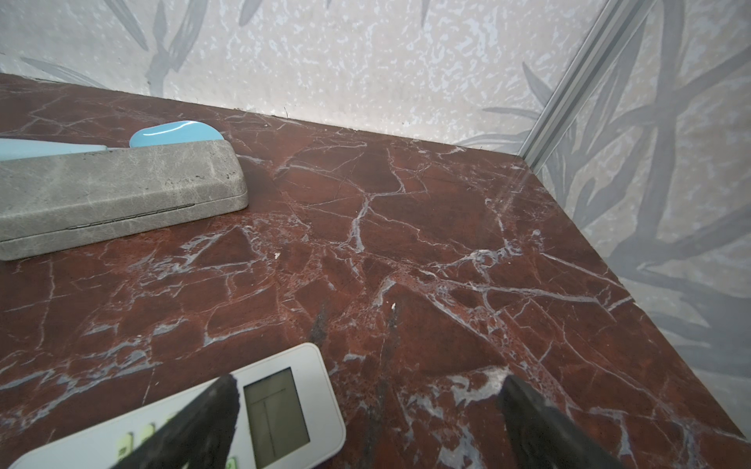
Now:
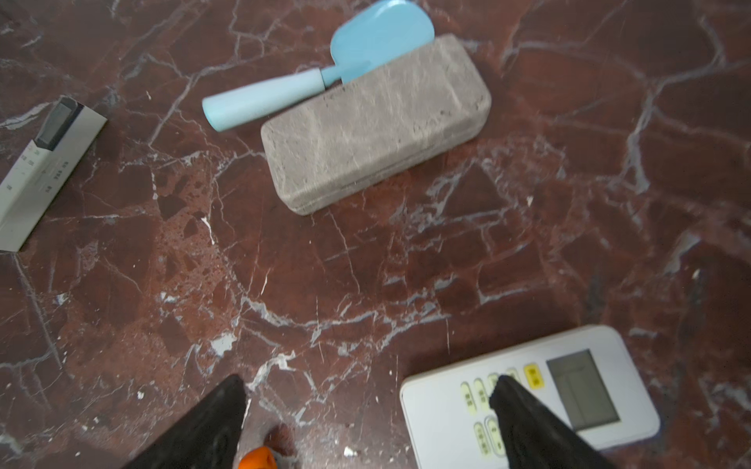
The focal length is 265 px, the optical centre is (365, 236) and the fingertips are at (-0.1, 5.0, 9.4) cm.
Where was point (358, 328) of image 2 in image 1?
[6, 397]
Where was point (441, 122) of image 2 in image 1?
[193, 182]
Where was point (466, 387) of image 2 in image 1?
[128, 438]
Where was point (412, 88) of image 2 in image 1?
[178, 160]
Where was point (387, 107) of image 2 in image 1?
[148, 167]
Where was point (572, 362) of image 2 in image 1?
[273, 385]
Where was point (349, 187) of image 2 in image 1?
[81, 229]
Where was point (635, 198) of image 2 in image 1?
[355, 256]
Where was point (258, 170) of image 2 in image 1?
out of view
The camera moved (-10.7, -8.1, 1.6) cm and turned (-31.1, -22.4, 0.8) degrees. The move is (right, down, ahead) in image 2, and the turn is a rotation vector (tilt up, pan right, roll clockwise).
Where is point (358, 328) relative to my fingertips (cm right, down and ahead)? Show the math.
Match in image 1: (6, 397)
Lens distortion: small
Without the rotation = (6, 397) rotated by (31.1, 22.4, -0.8) degrees = (227, 218)
Shift in x = 227 - 358 = -131 px
Pixels from centre = 227 - 365 = -138 px
Depth = (focal length * move right - pixels from centre * move ahead) / shift = (265 * (-10.7) - (-138) * 1.6) / (-131) = (-2835.5 - (-220.8)) / (-131) = -2614.7 / (-131) = 20.0 cm
Right of the camera: about -0.5 cm
Down from the camera: about 6.5 cm
From the fingertips = (right, down, depth) - fingertips = (-0.5, 6.5, 20.0) - (-0.1, 5.0, 9.4) = (-0.4, 1.5, 10.6) cm
Is that point where the fingertips would close? no
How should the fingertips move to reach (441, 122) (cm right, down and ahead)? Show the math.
Match in image 1: (193, 182)
Lens distortion: small
Without the rotation = (193, 182) rotated by (31.1, 22.4, -0.8) degrees = (288, 23)
Shift in x = 288 - 441 = -153 px
Pixels from centre = 288 - 365 = -77 px
Depth = (focal length * move right - pixels from centre * move ahead) / shift = (265 * (-10.7) - (-77) * 1.6) / (-153) = (-2835.5 - (-123.2)) / (-153) = -2712.3 / (-153) = 17.7 cm
Right of the camera: about 5.1 cm
Down from the camera: about -7.2 cm
From the fingertips = (right, down, depth) - fingertips = (5.1, -7.2, 17.7) - (-0.1, 5.0, 9.4) = (5.2, -12.2, 8.3) cm
Is that point where the fingertips would close? no
